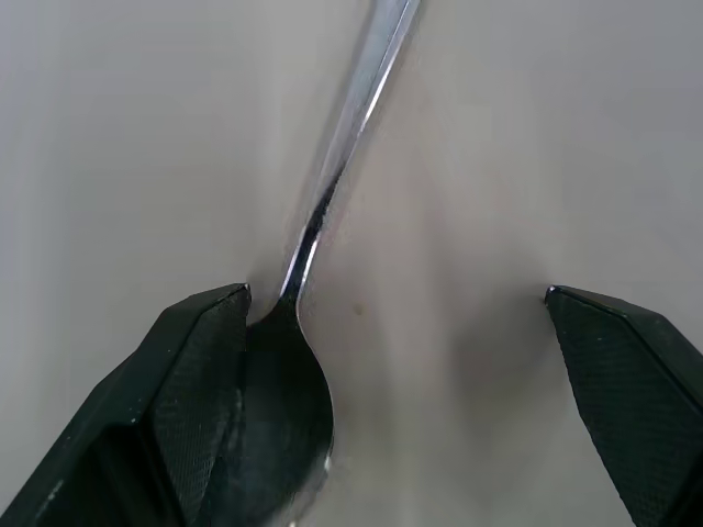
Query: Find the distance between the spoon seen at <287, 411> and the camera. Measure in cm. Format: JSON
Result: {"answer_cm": 9.4}
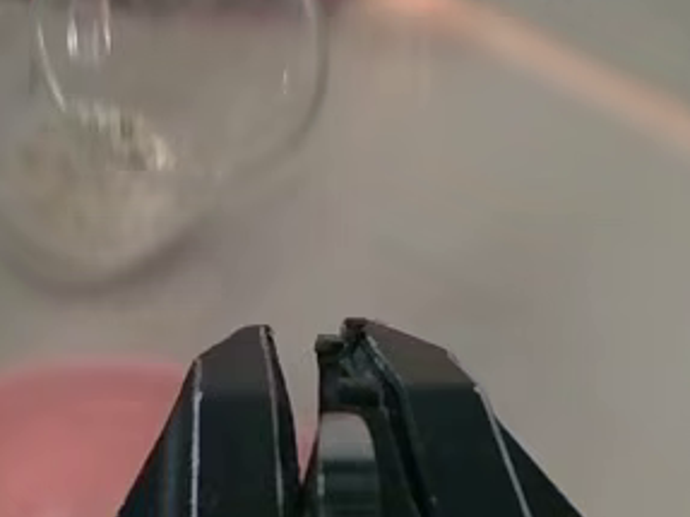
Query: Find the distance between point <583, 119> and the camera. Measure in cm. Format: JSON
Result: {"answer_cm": 43.6}
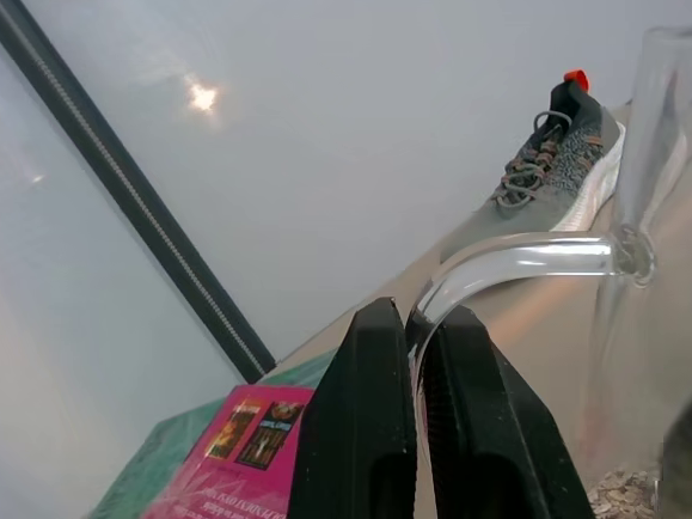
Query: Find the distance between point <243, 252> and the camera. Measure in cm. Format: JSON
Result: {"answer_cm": 74.4}
